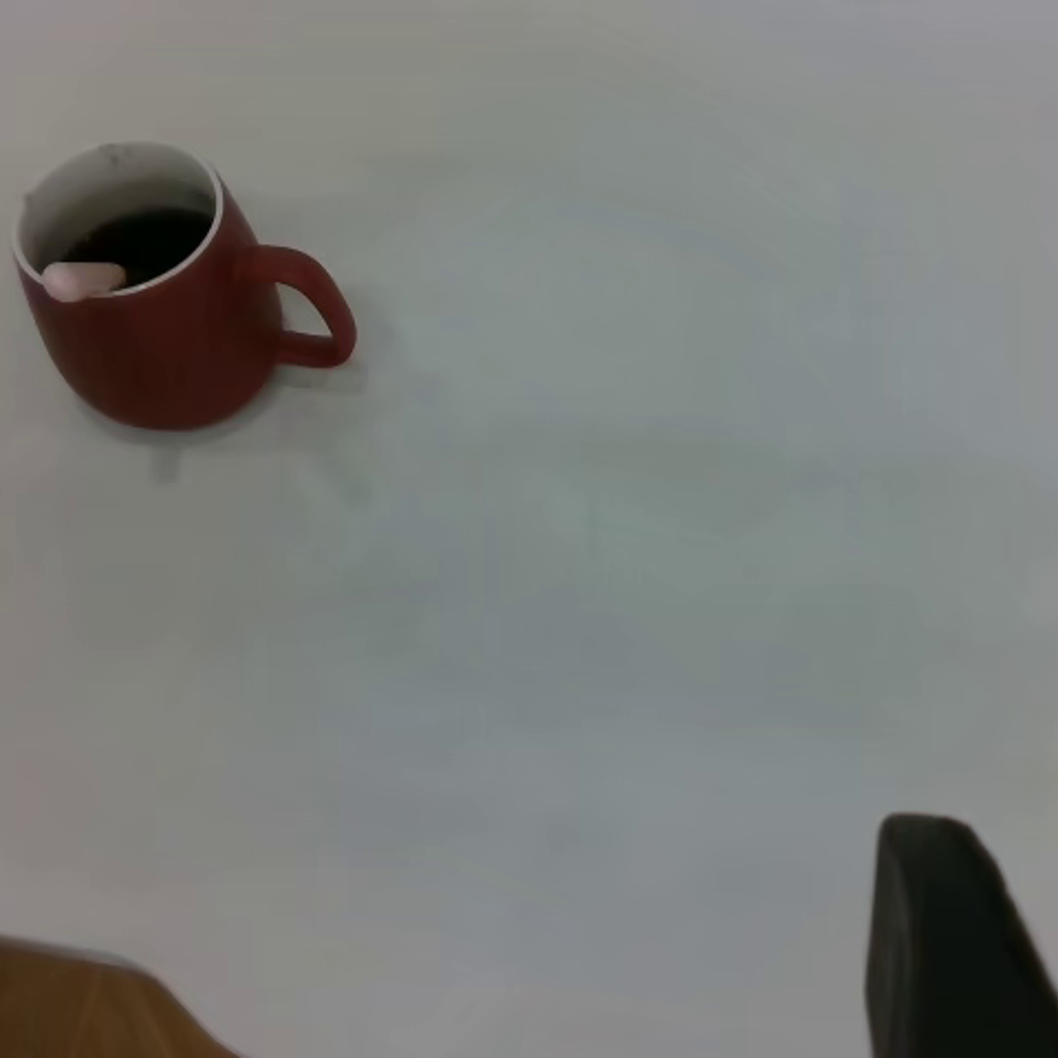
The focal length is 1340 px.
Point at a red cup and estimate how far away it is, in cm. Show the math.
Position in the image: (164, 309)
Opposite edges: (109, 145), (237, 411)
Size in the image = √((237 - 109)² + (411 - 145)²) = 295 px
Real size ≈ 11.7 cm
Depth = focal length × real size / size in the image = 1340 × 11.7 / 295 = 53.1 cm
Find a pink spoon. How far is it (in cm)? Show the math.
Position in the image: (87, 278)
Opposite edges: (40, 282), (122, 282)
Size in the image = 122 - 40 = 82 px
Real size ≈ 3.3 cm
Depth = focal length × real size / size in the image = 1340 × 3.3 / 82 = 53.9 cm
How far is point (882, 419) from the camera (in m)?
0.581
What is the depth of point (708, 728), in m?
0.512
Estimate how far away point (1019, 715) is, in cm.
51.5
